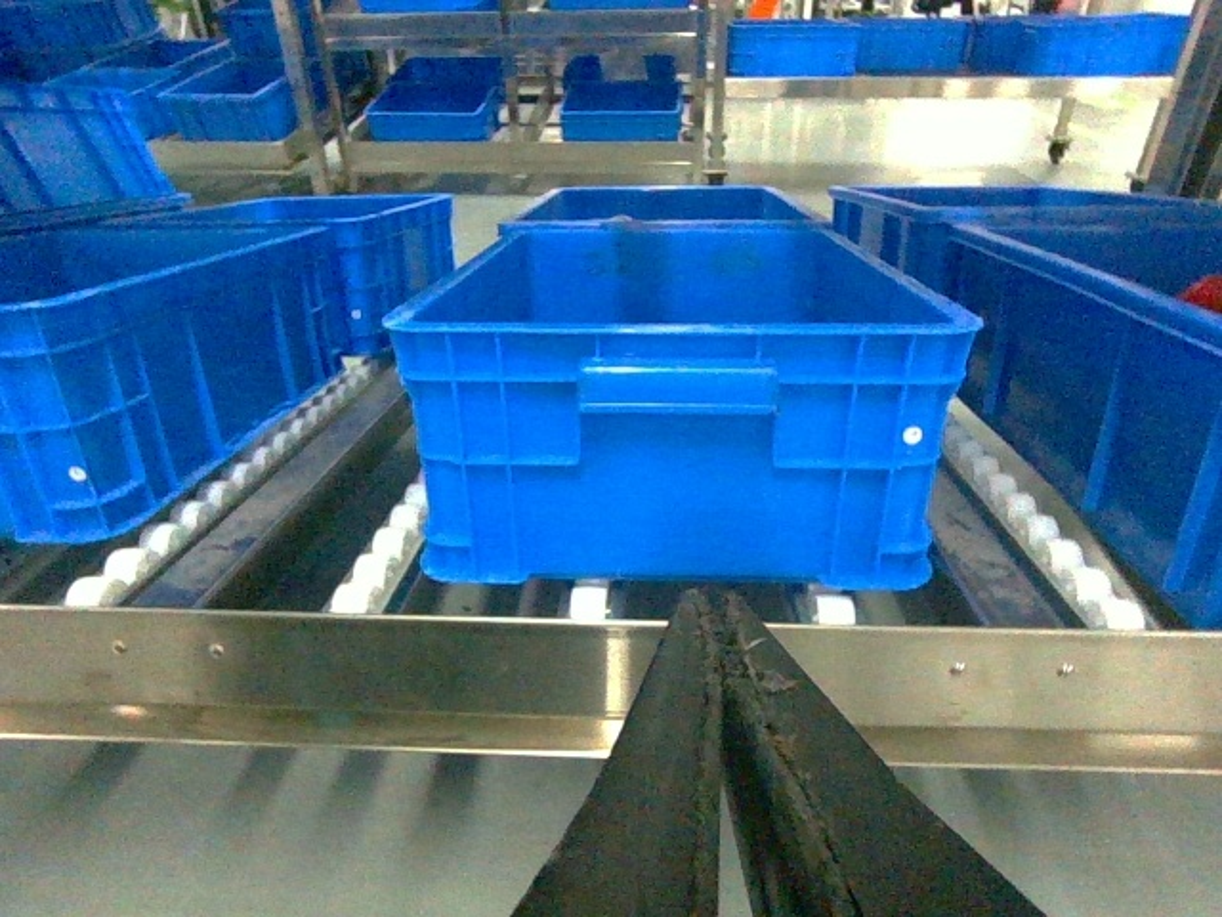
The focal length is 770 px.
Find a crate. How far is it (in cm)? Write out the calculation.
Location: (646, 402)
Endpoints: (414, 400), (946, 408)
Size in pixels = sqrt((946 - 414)^2 + (408 - 400)^2) = 532 px
Physical size: about 29.0 cm
Distance = focal length * physical size / size in pixels = 770 * 29.0 / 532 = 42.0 cm
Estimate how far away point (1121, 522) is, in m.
0.512
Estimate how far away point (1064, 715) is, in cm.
42.1
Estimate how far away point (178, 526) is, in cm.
55.7
